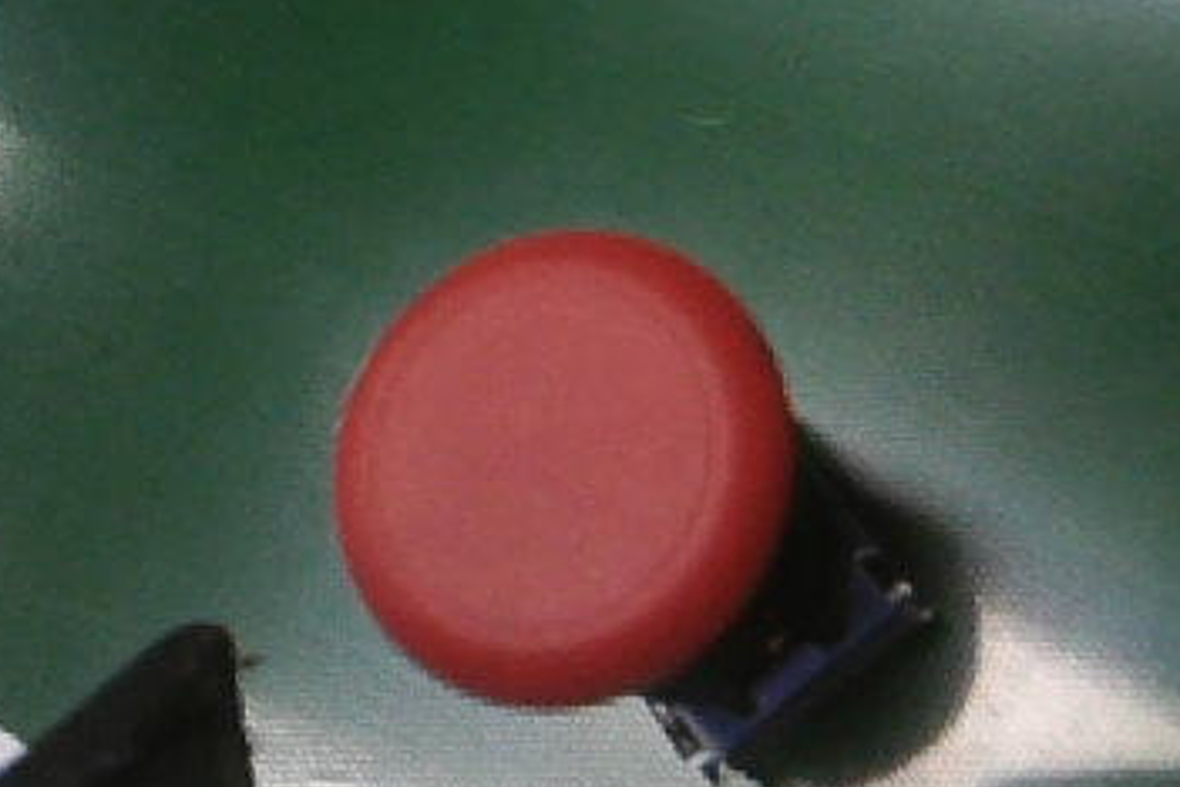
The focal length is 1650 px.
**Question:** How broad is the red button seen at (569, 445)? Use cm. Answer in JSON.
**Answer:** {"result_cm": 3.4}

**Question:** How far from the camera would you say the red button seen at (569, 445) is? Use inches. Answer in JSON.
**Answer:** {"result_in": 4.8}

